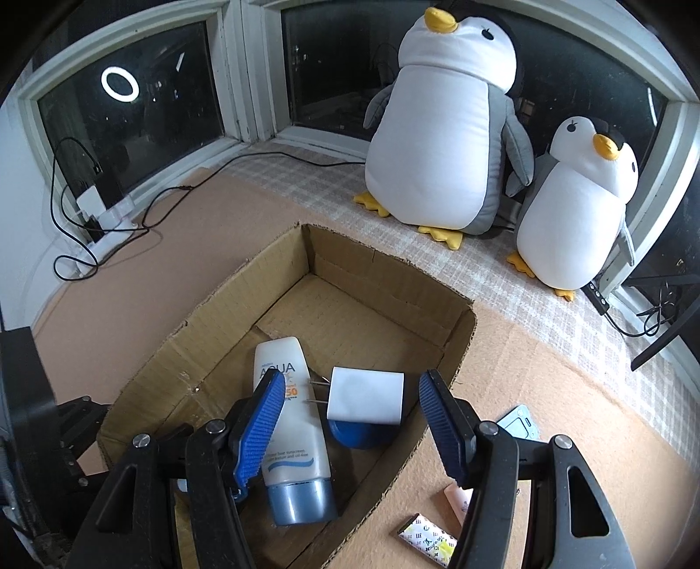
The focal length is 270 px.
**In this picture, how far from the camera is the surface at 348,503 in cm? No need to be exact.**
15

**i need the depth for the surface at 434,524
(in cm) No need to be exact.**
14

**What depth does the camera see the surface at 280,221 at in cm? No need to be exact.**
32

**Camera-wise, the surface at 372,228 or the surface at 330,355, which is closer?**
surface at 330,355

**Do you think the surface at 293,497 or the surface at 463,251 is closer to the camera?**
surface at 293,497

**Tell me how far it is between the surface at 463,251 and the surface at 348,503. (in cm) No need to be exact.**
28

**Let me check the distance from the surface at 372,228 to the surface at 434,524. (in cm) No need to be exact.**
31

